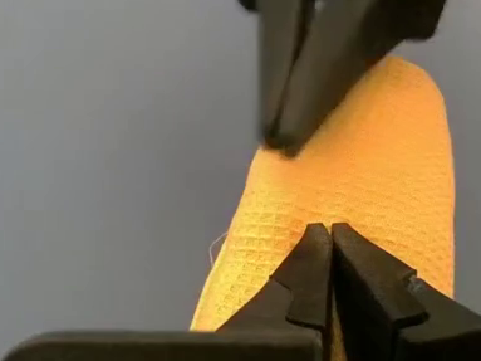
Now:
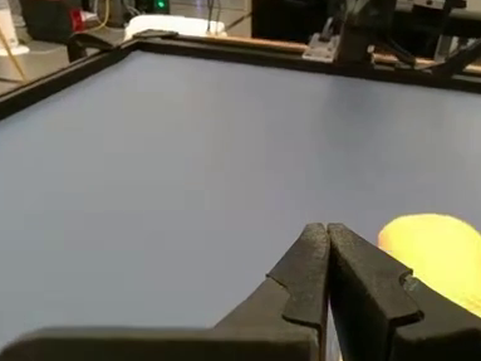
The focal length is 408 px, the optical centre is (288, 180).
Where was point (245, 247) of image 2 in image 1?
[121, 82]
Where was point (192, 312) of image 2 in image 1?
[15, 179]
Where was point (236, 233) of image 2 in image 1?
[112, 61]
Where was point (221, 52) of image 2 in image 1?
out of view
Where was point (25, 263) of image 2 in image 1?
out of view
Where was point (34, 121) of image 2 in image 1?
out of view
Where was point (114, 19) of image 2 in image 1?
out of view
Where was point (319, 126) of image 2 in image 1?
out of view
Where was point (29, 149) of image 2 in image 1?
out of view
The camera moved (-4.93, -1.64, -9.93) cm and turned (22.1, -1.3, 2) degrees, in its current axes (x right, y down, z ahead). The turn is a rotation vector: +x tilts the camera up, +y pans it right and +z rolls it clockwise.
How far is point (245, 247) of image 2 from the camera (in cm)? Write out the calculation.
Match in image 1: (121, 82)
Lens distortion: small
Without the rotation = (121, 82) rotated by (-22.1, 1.3, -2) degrees = (134, 247)
Shift in x = 134 - 245 = -111 px
Pixels from centre = 134 - 288 = -154 px
Depth = (focal length × move right - pixels from centre × move ahead) / shift = (408 × (-4.93) - (-154) × (-9.93)) / (-111) = (-2011.44 - 1529.22) / (-111) = -3540.66 / (-111) = 31.9 cm
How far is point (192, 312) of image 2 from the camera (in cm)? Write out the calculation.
Match in image 1: (15, 179)
Lens distortion: small
Without the rotation = (15, 179) rotated by (-22.1, 1.3, -2) degrees = (10, 354)
Shift in x = 10 - 192 = -182 px
Pixels from centre = 10 - 288 = -278 px
Depth = (focal length × move right - pixels from centre × move ahead) / shift = (408 × (-4.93) - (-278) × (-9.93)) / (-182) = (-2011.44 - 2760.54) / (-182) = -4771.98 / (-182) = 26.2 cm
